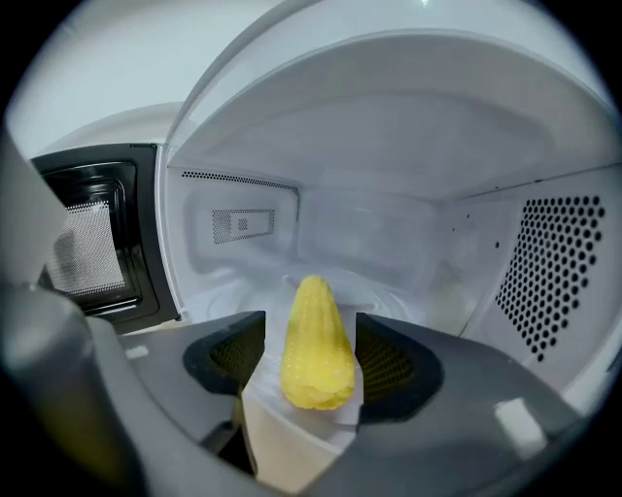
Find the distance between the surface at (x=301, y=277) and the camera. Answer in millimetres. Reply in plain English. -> The camera is 277 mm from the surface at (x=301, y=277).
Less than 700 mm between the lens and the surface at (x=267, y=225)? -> yes
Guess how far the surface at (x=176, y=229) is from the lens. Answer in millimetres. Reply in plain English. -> Maybe 143 mm.
